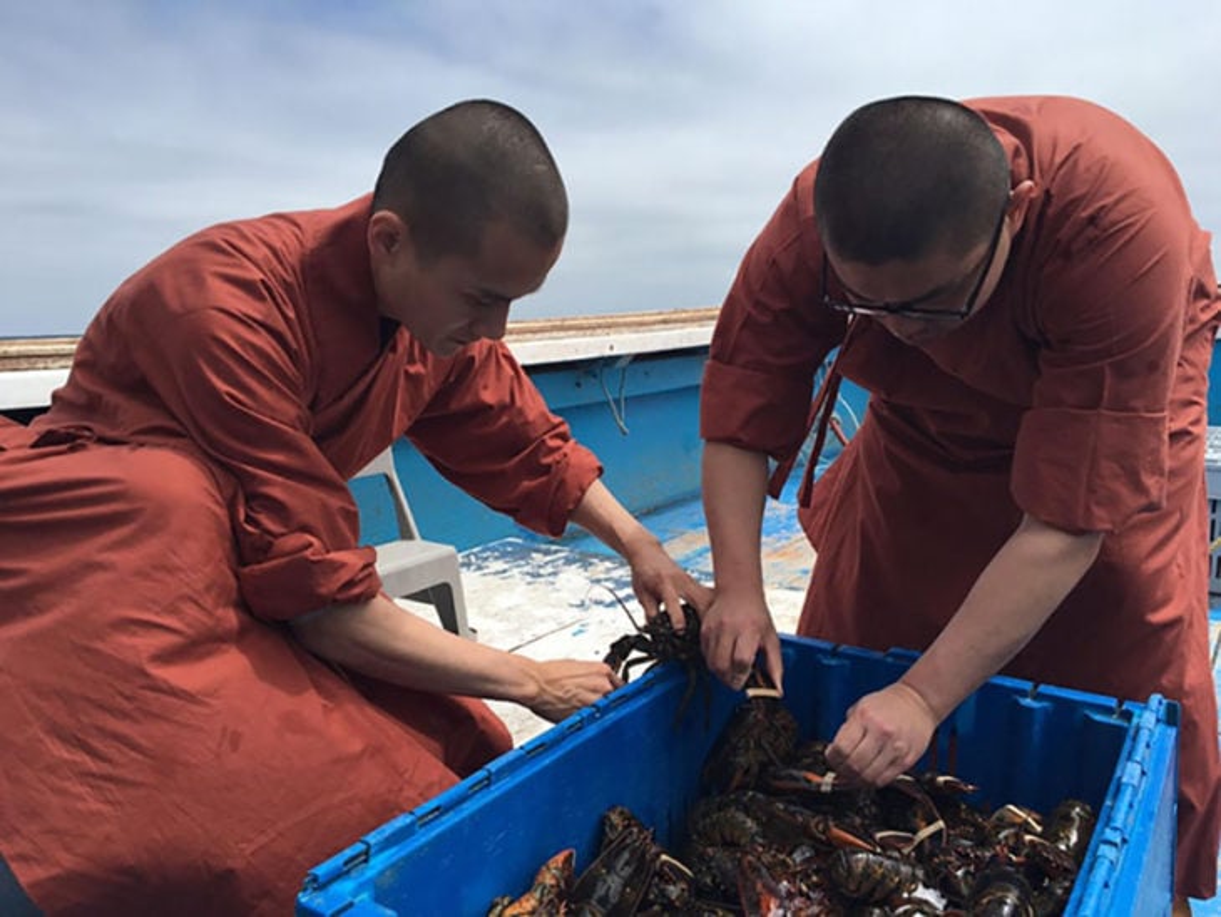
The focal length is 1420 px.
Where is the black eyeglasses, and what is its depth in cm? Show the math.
Position in the image: (914, 307)
Edges: (828, 308), (991, 266)
Apparent span = sqrt((991 - 828)^2 + (308 - 266)^2) = 168 px
True span ≈ 18.3 cm
Distance = focal length * true span / apparent span = 1420 * 18.3 / 168 = 154.7 cm
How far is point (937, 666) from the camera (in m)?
1.487
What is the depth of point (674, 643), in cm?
167.2
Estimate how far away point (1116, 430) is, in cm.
144.3
